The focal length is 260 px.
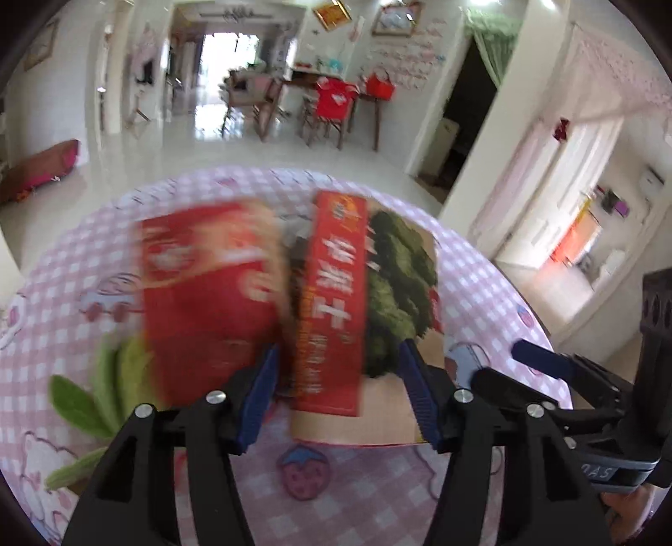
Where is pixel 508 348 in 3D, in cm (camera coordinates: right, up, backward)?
(15.3, -6.1, -19.0)

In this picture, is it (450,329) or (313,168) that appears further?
(313,168)

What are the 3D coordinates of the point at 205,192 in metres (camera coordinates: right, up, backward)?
(-0.144, 0.096, -0.246)

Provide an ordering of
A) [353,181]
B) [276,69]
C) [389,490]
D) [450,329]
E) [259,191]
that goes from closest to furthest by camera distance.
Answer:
[389,490]
[450,329]
[259,191]
[353,181]
[276,69]

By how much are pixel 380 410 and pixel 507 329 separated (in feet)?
0.579

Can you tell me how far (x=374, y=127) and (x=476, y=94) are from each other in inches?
53.44

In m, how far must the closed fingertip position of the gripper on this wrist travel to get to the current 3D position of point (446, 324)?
0.107

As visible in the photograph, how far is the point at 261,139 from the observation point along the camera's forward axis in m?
2.405

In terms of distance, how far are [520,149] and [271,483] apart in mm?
1768

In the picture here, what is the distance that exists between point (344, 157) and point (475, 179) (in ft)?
4.771

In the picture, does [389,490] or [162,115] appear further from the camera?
[162,115]

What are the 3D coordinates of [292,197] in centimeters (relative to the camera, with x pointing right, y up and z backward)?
(-4.9, 9.1, -27.3)

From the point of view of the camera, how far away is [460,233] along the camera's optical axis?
5.531 feet

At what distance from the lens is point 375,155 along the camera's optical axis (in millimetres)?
2810

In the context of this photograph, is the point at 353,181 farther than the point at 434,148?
No

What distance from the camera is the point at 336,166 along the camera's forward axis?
2.241m

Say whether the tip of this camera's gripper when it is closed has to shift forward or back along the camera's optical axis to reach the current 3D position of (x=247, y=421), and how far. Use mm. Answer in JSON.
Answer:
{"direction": "back", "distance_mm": 64}

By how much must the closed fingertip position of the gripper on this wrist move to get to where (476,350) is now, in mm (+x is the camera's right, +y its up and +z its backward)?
(111, -21, -50)

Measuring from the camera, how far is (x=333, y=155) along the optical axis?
2.474 meters

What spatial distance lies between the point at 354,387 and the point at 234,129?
10.870 ft

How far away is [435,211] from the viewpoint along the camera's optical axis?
6.882 feet

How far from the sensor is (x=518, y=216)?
4.847 feet

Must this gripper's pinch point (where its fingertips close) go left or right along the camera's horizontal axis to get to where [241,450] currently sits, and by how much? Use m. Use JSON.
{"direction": "left", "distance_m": 0.027}

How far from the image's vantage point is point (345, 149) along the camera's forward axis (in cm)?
273.2

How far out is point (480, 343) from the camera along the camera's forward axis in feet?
0.611

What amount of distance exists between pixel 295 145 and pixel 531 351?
2.818 metres

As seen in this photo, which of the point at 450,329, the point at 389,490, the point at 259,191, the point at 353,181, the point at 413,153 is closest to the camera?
the point at 389,490
